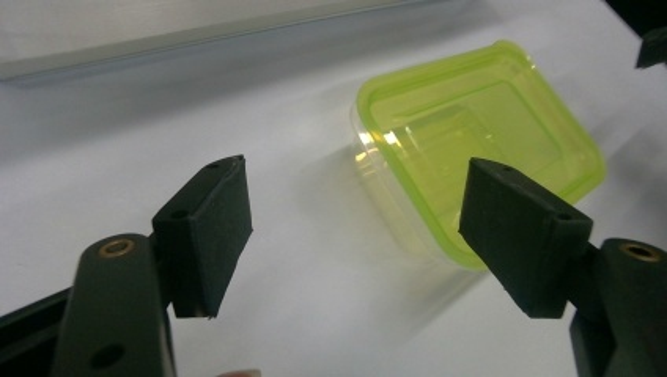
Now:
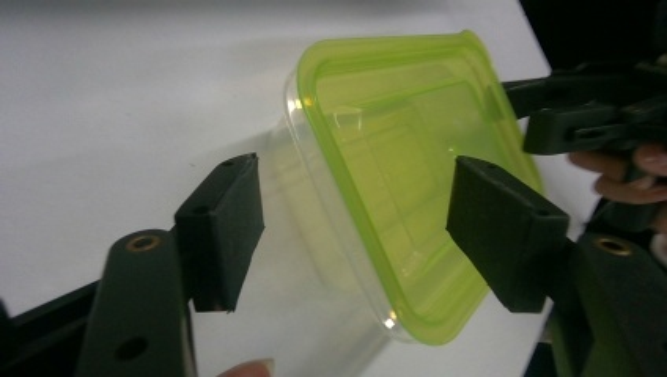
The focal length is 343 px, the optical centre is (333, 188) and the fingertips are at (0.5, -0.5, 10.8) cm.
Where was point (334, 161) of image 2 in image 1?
[393, 162]
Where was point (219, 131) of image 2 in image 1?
[316, 149]
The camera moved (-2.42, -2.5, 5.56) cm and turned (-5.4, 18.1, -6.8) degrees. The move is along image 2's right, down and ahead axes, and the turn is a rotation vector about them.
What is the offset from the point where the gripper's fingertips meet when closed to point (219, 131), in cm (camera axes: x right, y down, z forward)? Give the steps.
In image 1: (316, 149)
Lens distortion: small
Without the rotation = (316, 149) rotated by (5.4, -18.1, 6.8) degrees = (208, 103)
Disparity in y = 103 - 131 = -28 px
Pixels from centre = 103 - 188 = -85 px
Depth = (focal length * move down - pixels from centre * move ahead) / disparity = (343 * (-2.5) - (-85) * 5.56) / (-28) = (-857.5 - (-472.6)) / (-28) = -384.9 / (-28) = 13.7 cm
Right of the camera = (x - centre x) * depth / focal length = (219 - 333) * 13.7 / 343 = -4.6 cm
Down from the camera = (y - centre y) * depth / focal length = (131 - 188) * 13.7 / 343 = -2.3 cm
Offset = (right, down, depth) - fingertips = (-4.6, -2.3, 13.7) - (0.5, -0.5, 10.8) = (-5.1, -1.8, 2.9) cm
Between the fingers? no
